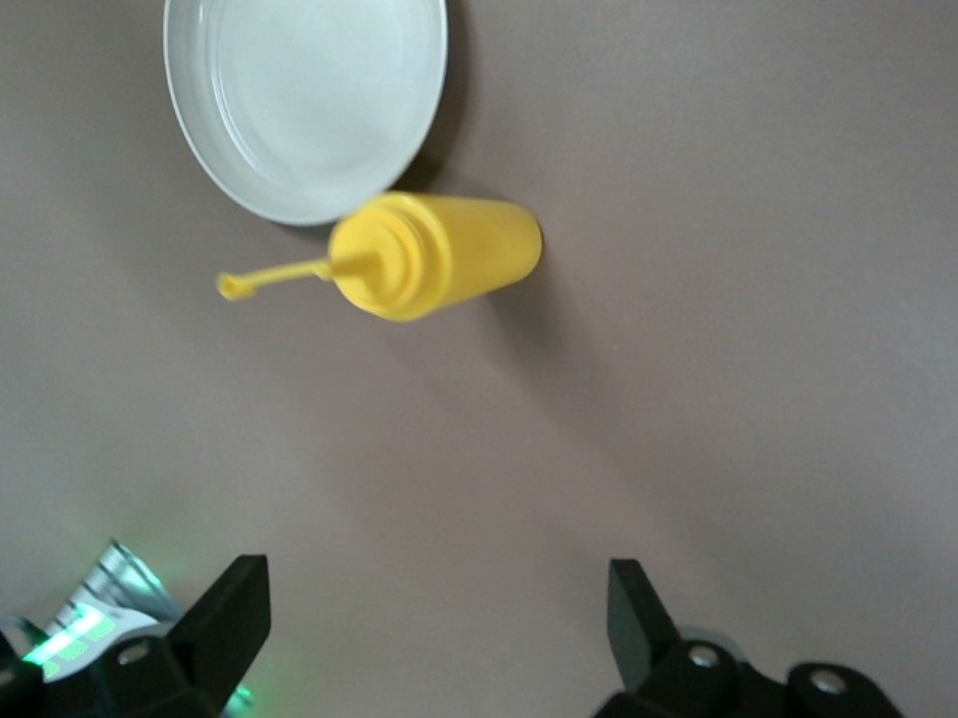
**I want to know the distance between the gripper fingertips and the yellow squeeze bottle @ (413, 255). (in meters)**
0.105 m.

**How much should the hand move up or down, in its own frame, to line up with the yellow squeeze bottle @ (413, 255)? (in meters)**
Up 0.092 m.

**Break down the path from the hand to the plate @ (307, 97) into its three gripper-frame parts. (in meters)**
Left 0.098 m, up 0.201 m, forward 0.225 m.

